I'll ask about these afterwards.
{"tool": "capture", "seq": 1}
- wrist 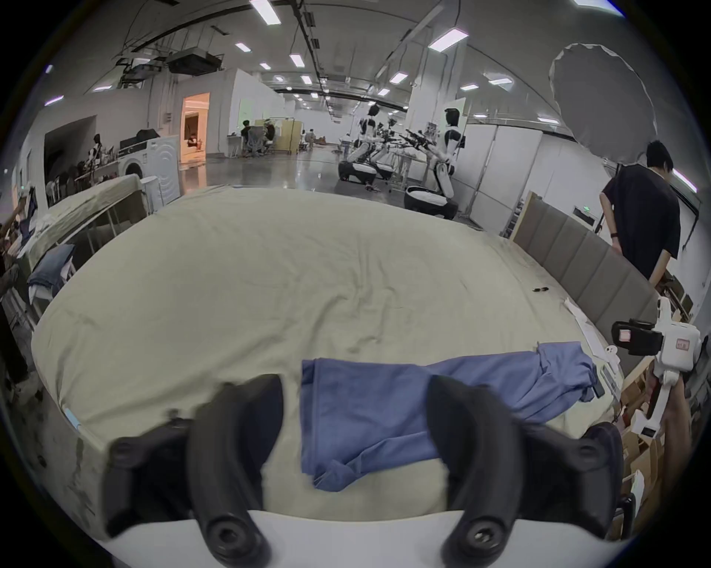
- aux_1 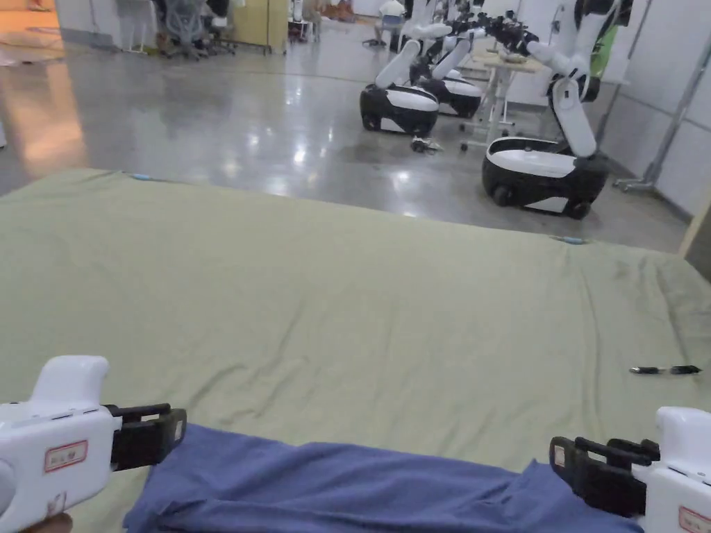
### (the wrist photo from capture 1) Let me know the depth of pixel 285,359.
approx. 27.1 cm

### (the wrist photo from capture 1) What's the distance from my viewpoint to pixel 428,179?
approx. 438.5 cm

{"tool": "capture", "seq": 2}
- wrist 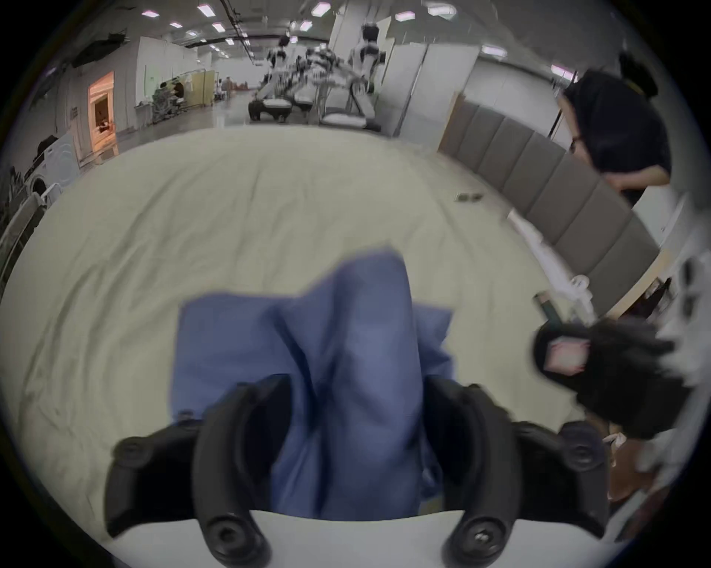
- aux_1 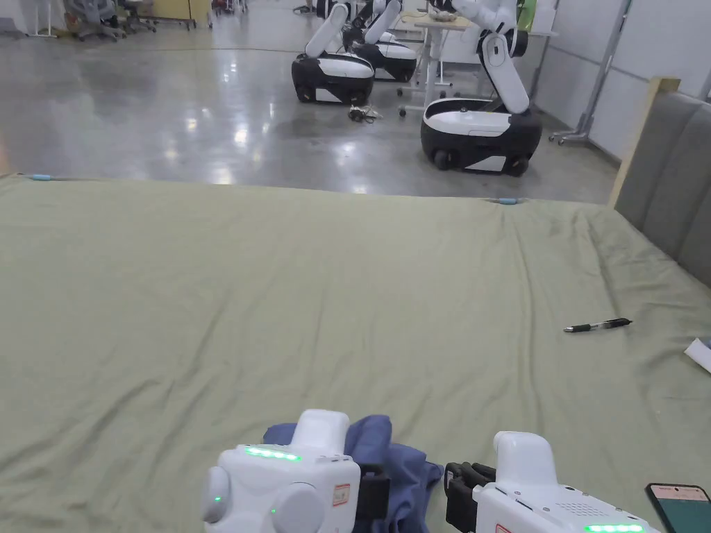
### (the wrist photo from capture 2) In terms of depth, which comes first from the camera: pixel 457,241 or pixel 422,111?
pixel 457,241

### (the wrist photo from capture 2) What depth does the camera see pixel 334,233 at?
approx. 25.1 cm

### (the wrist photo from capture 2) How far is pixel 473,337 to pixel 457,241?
approx. 18.6 cm

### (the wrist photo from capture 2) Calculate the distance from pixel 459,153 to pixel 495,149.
approx. 21.3 cm

